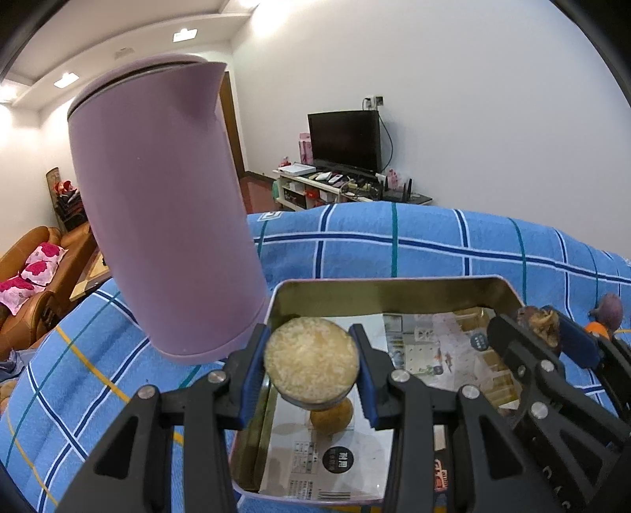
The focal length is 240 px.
camera proximity the spot at x=332, y=390 vs the spot at x=352, y=230:
spot at x=332, y=390
camera range to the spot at x=425, y=198 (m):
1.352
line length the spot at x=262, y=153 to the spot at x=425, y=198 (m):
2.650
the spot at x=168, y=230 → the spot at x=247, y=357 length (m):
0.094
the spot at x=422, y=268 distance to camera (m):
0.218
distant one of the spot at x=168, y=230, the spot at x=262, y=153:
spot at x=262, y=153
